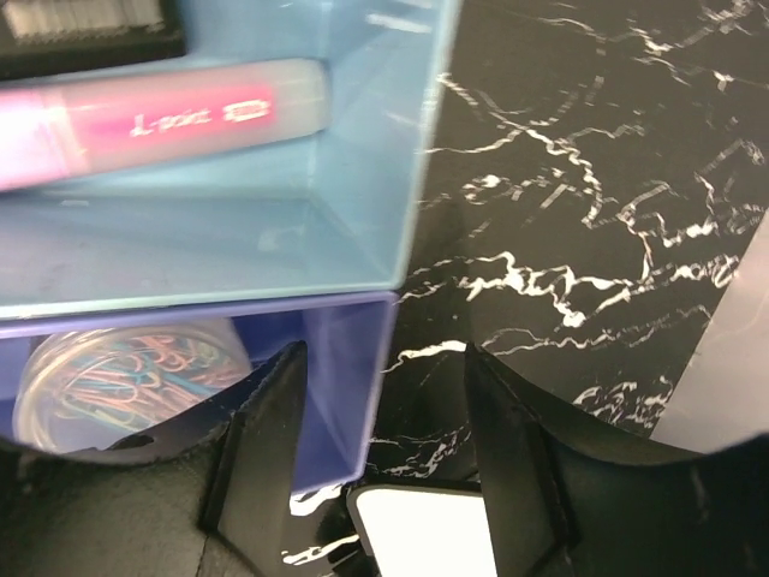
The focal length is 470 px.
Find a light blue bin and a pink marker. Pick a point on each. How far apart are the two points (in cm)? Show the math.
Light blue bin: pixel (310, 215), depth ≈ 15.9 cm
Pink marker: pixel (76, 129), depth ≈ 12.1 cm
Difference in the image plane ≈ 5.7 cm
Depth difference = 15.9 - 12.1 = 3.8 cm
Distance = √(difference in the image plane² + depth difference²) = √(5.7² + 3.8²) = 6.9 cm
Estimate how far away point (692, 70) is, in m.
0.250
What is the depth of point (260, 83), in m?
0.139
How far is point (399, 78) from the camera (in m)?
0.120
